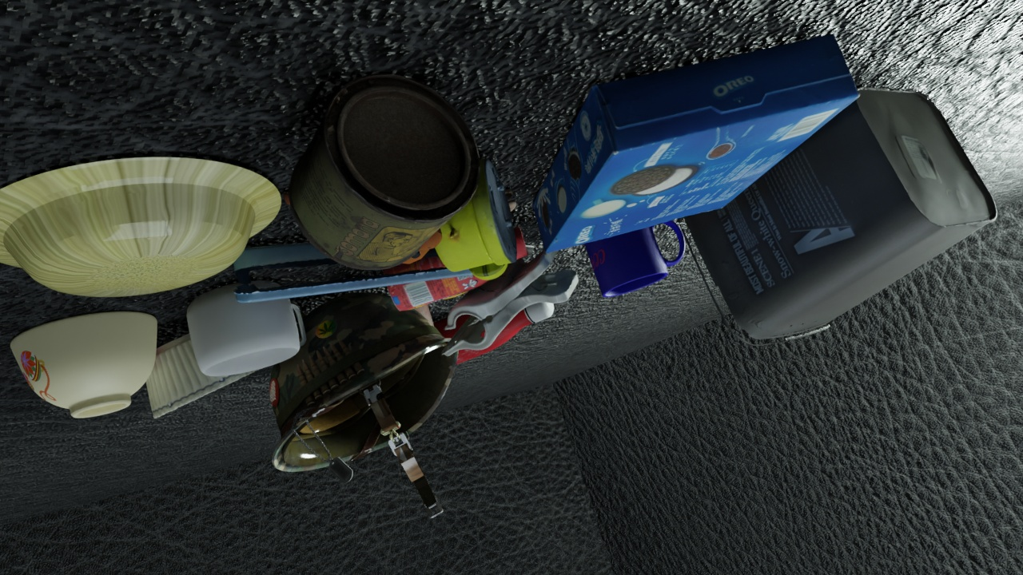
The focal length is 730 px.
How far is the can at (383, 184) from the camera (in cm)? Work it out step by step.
Edge pixels: (446, 101), (309, 241)
Actual size ≈ 11.3 cm
Apparent size = √((446 − 309)² + (241 − 101)²) = 196 px
Distance from the camera = focal length × actual size ÷ apparent size = 730 × 11.3 ÷ 196 = 42.1 cm
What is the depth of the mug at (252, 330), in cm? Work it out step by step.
Edge pixels: (189, 330), (304, 330)
Actual size ≈ 11.0 cm
Apparent size = 304 − 189 = 115 px
Distance from the camera = focal length × actual size ÷ apparent size = 730 × 11.0 ÷ 115 = 69.8 cm
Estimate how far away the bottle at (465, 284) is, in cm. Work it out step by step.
Edge pixels: (388, 291), (533, 247)
Actual size ≈ 14.8 cm
Apparent size = √((533 − 388)² + (291 − 247)²) = 152 px
Distance from the camera = focal length × actual size ÷ apparent size = 730 × 14.8 ÷ 152 = 71.1 cm
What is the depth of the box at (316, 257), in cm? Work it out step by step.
Edge pixels: (236, 296), (469, 270)
Actual size ≈ 20.1 cm
Apparent size = √((469 − 236)² + (296 − 270)²) = 234 px
Distance from the camera = focal length × actual size ÷ apparent size = 730 × 20.1 ÷ 234 = 62.7 cm
